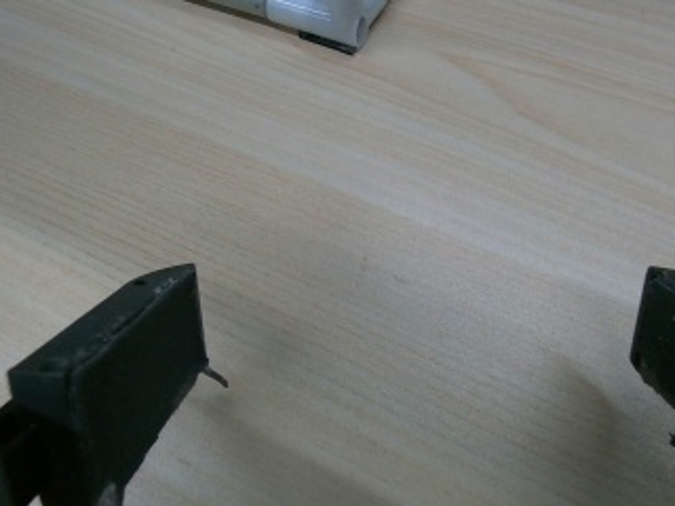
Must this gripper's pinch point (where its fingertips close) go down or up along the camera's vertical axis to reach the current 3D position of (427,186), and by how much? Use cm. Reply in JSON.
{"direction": "up", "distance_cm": 2.6}

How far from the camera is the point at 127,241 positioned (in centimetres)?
12.8

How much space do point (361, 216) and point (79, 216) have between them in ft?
0.26

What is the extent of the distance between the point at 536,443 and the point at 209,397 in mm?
73

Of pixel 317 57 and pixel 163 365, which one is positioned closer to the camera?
pixel 163 365

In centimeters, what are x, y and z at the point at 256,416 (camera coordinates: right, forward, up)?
(-1.8, 10.3, -3.6)

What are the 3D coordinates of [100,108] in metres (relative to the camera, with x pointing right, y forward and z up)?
(-0.077, 0.155, 0.047)

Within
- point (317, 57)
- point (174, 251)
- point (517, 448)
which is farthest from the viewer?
point (317, 57)

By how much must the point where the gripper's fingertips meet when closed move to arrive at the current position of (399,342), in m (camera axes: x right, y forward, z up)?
(-0.003, -0.002, -0.015)

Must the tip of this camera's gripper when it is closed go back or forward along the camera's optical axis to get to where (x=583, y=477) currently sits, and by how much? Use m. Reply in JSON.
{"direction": "back", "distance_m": 0.019}

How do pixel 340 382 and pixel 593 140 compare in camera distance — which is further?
pixel 593 140

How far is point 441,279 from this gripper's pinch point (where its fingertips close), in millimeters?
10

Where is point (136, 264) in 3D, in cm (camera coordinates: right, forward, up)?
(-5.2, 12.5, -0.3)

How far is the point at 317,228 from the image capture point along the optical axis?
12.7 cm

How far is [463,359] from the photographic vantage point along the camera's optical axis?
10.6cm

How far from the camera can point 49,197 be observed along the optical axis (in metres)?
0.14

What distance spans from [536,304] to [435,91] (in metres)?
0.08

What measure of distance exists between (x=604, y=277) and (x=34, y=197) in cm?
15.9

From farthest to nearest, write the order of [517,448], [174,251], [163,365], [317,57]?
[317,57] > [174,251] > [517,448] > [163,365]

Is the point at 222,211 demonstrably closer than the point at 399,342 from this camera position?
No

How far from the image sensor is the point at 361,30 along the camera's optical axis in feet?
0.52

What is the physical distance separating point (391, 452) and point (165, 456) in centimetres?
4.8

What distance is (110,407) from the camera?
6.3 cm

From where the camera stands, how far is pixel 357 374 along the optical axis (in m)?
0.11

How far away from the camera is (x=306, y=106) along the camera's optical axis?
0.15 metres

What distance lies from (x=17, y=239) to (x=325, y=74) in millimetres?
104

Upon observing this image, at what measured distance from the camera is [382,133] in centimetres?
14.2
